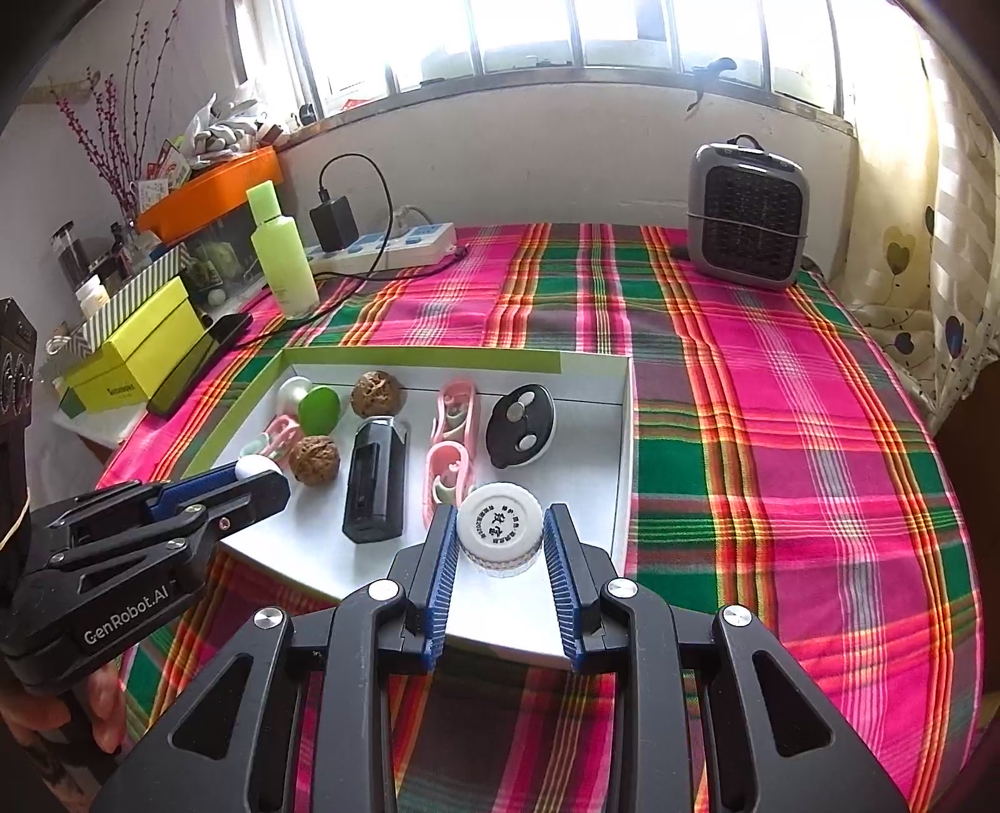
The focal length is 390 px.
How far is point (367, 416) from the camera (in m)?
0.220
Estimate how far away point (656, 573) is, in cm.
14.6
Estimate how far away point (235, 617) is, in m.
0.151
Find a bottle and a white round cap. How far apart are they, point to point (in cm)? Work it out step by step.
Bottle: pixel (275, 241), depth ≈ 30.8 cm
White round cap: pixel (501, 515), depth ≈ 11.4 cm
Gap in the image plane ≈ 30.3 cm
Depth gap = 30.8 − 11.4 = 19.4 cm
Total distance = √(gap in the image plane² + depth gap²) = √(30.3² + 19.4²) = 36.0 cm
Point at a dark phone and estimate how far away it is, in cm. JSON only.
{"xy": [227, 328], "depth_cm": 36.1}
